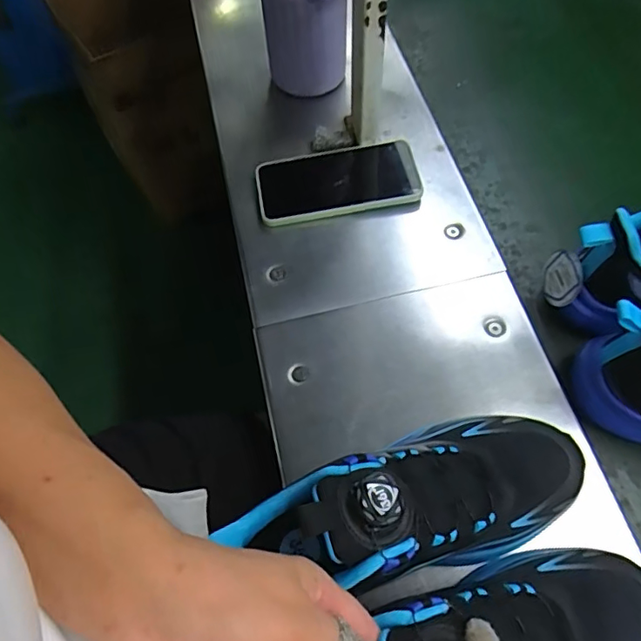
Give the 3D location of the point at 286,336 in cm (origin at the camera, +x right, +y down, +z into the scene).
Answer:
(-3.1, 1.4, 46.4)

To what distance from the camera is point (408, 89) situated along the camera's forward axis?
608mm

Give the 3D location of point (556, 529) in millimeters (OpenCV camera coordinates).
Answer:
(167, 147, 370)

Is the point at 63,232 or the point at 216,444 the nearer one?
the point at 216,444

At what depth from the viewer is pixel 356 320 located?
46.9 cm

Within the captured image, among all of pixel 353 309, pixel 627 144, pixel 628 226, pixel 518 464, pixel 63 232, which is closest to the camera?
pixel 518 464

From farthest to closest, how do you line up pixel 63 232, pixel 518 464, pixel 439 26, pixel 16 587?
pixel 63 232 → pixel 439 26 → pixel 518 464 → pixel 16 587

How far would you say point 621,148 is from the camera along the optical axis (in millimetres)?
523

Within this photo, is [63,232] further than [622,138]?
Yes

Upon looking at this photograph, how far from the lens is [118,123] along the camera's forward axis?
3.977 feet

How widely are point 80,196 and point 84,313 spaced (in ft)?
1.140

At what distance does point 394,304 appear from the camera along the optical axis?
0.476 meters

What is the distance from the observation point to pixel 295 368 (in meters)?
0.449

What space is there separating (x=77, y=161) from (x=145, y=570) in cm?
141.1

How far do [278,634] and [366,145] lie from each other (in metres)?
0.466

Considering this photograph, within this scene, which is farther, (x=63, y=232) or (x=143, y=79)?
(x=63, y=232)

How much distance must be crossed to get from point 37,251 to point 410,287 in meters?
1.318

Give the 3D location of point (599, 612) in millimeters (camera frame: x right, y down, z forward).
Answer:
(162, 169, 303)

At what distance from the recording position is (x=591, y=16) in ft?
2.032

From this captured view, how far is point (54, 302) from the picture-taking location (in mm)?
1526

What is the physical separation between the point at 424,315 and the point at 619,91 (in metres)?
0.337

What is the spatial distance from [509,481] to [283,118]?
0.446 metres

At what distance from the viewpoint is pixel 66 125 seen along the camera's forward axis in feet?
4.391
